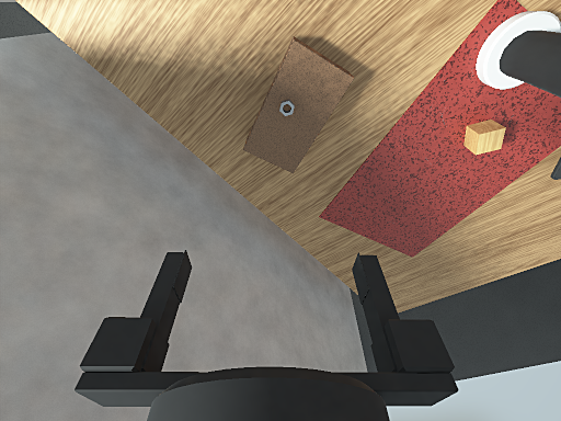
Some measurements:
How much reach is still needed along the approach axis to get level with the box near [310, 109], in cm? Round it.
In the gripper's forward direction, the gap from the tips to the box near [310, 109] measures 29 centimeters.
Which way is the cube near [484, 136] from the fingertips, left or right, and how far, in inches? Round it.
To line the gripper up with the cube near [484, 136], it needs to move 13 inches to the right.
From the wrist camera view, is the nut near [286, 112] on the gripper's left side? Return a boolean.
false
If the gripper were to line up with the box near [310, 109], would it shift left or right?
The side of the gripper that the box near [310, 109] is on is the right.
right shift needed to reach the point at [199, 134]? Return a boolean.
false
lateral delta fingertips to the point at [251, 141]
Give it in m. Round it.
I need to move sideways to line up with the point at [251, 141], and the move is 0.04 meters to the left.
